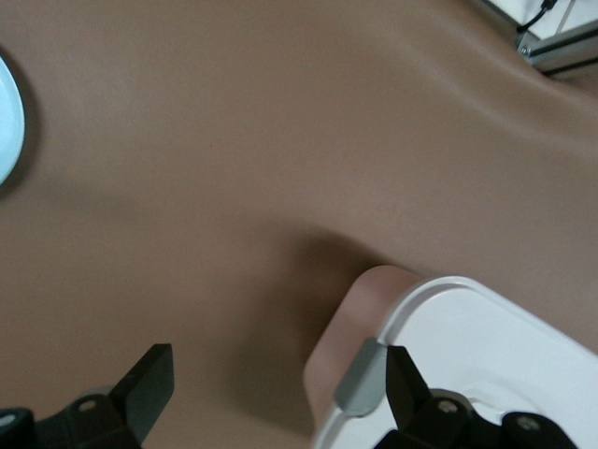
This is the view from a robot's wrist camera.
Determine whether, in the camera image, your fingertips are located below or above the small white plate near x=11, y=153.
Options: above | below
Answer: below
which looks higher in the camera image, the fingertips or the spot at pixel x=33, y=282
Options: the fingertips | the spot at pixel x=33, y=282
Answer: the spot at pixel x=33, y=282
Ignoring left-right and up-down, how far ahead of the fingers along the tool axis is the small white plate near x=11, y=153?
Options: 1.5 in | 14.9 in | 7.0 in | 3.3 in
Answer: 7.0 in
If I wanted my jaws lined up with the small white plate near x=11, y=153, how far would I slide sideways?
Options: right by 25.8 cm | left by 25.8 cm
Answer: left by 25.8 cm
